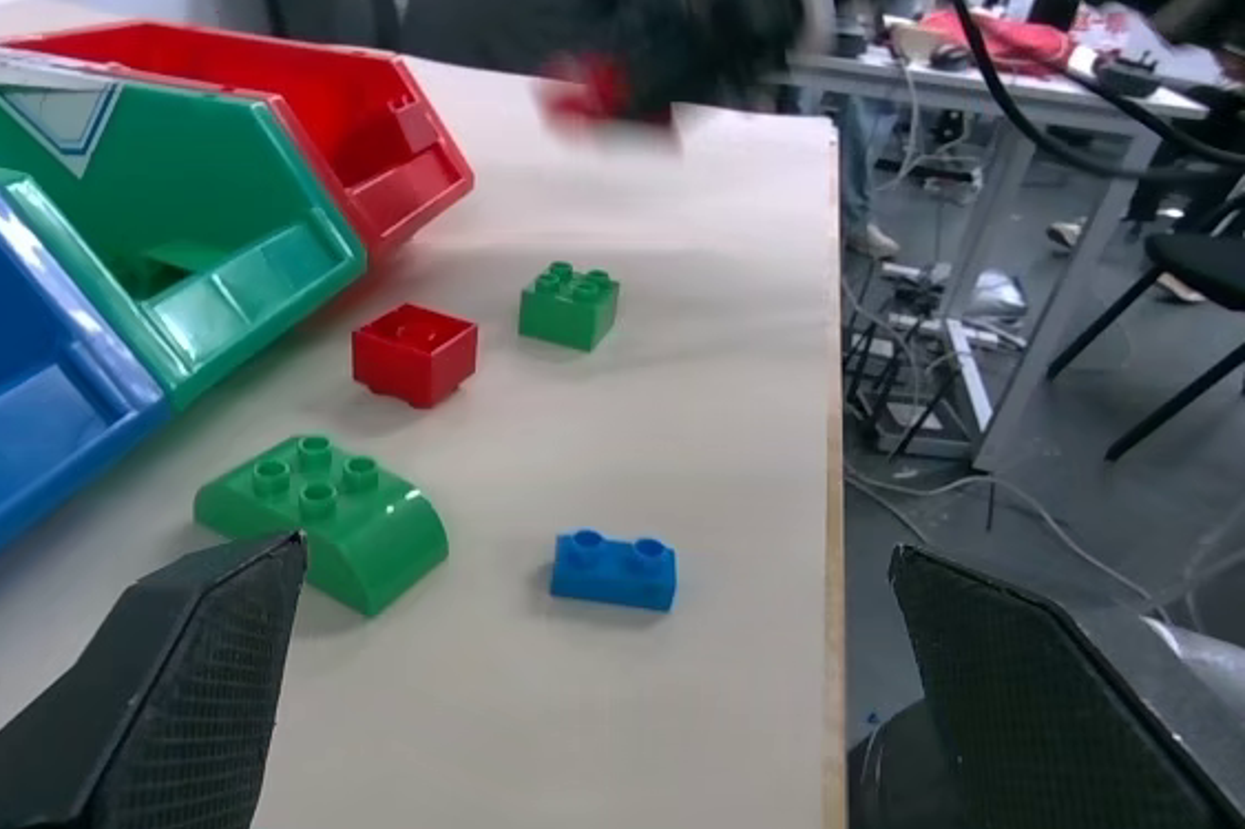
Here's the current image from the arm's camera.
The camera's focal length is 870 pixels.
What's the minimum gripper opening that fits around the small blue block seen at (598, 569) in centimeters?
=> Roughly 1.6 cm.
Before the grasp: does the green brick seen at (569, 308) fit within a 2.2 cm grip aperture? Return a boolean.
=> false
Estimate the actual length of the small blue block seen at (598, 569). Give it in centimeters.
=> I make the small blue block seen at (598, 569) about 3.0 cm.
